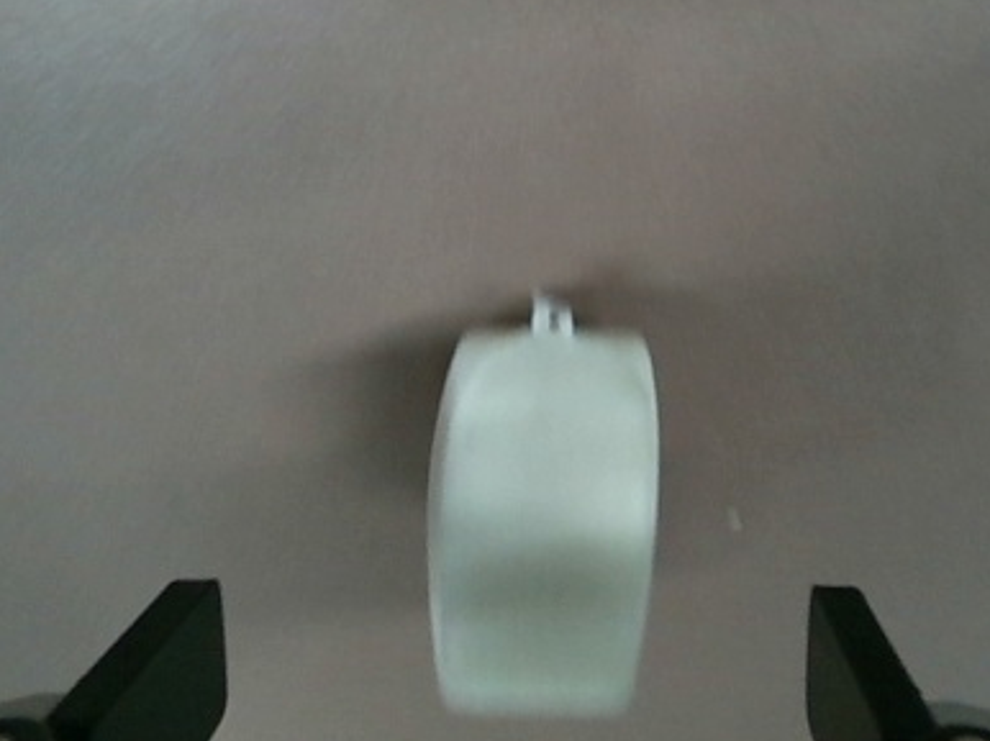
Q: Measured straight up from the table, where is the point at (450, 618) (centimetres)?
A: approx. 4.0 cm
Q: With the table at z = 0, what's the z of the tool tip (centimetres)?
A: approx. 3.9 cm
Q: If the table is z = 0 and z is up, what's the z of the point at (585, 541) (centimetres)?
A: approx. 3.8 cm
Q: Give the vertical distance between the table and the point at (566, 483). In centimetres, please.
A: approx. 3.6 cm
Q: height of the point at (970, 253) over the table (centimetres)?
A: approx. 0.0 cm
